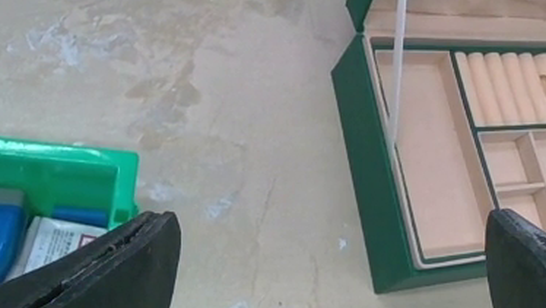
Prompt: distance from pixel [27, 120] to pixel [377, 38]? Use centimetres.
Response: 23.2 cm

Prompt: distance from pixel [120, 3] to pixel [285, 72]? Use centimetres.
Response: 12.7 cm

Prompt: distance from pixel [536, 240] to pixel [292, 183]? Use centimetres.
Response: 32.9 cm

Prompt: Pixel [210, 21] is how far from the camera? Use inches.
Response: 18.6 in

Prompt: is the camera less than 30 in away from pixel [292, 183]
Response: yes

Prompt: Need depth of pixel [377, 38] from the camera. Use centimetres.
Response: 42.9 cm

